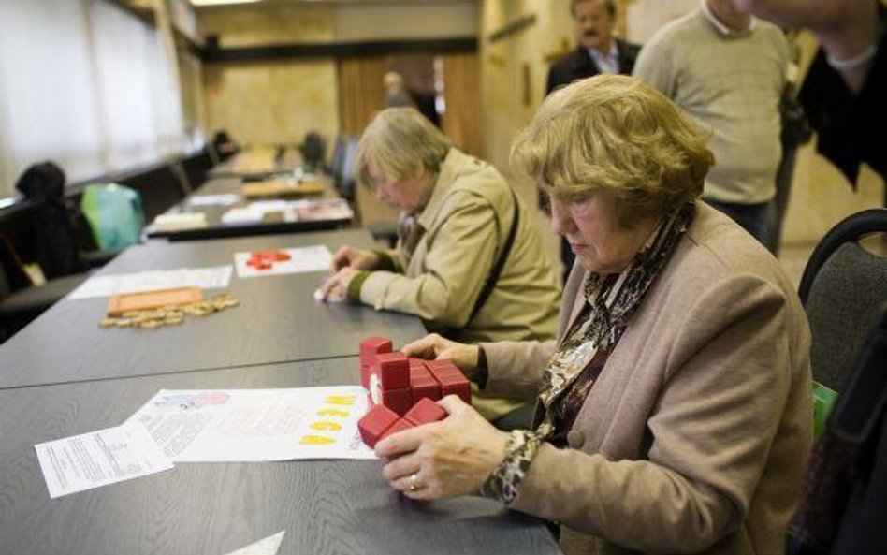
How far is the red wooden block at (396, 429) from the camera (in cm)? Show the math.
Edge pixels: (382, 438), (415, 425)
Actual span ~ 5.0 cm
Apparent span = sqrt((415 - 382)**2 + (438 - 425)**2) = 35 px
Focal length ~ 760 px
Distance from the camera = focal length * actual span / apparent span = 760 * 5.0 / 35 = 108.6 cm
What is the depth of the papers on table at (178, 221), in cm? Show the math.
Edge pixels: (150, 225), (208, 223)
Actual span ~ 27.3 cm
Apparent span = sqrt((208 - 150)**2 + (225 - 223)**2) = 58 px
Distance from the camera = focal length * actual span / apparent span = 760 * 27.3 / 58 = 357.7 cm
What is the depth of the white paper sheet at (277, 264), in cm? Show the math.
Edge pixels: (234, 265), (332, 257)
Actual span ~ 34.2 cm
Apparent span = sqrt((332 - 234)**2 + (265 - 257)**2) = 98 px
Distance from the camera = focal length * actual span / apparent span = 760 * 34.2 / 98 = 265.2 cm
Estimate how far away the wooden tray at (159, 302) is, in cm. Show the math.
Edge pixels: (108, 307), (201, 291)
Actual span ~ 26.9 cm
Apparent span = sqrt((201 - 108)**2 + (307 - 291)**2) = 94 px
Distance from the camera = focal length * actual span / apparent span = 760 * 26.9 / 94 = 217.5 cm
